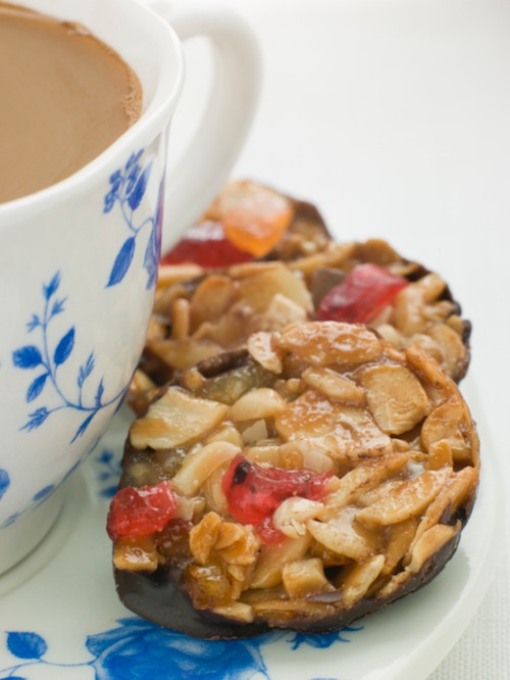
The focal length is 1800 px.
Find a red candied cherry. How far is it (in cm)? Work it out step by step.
Position in the image: (266, 489)
Opposite edges: (223, 492), (326, 482)
Apparent size = √((326 - 223)² + (492 - 482)²) = 103 px
True size ≈ 1.5 cm
Depth = focal length × true size / apparent size = 1800 × 1.5 / 103 = 26.2 cm
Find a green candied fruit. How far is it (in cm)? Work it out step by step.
Position in the image: (236, 383)
Opposite edges: (197, 395), (273, 374)
Apparent size = √((273 - 197)² + (395 - 374)²) = 79 px
True size ≈ 1.2 cm
Depth = focal length × true size / apparent size = 1800 × 1.2 / 79 = 27.3 cm
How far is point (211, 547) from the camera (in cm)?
25.4
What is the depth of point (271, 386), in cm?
27.5
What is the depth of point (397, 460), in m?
0.260
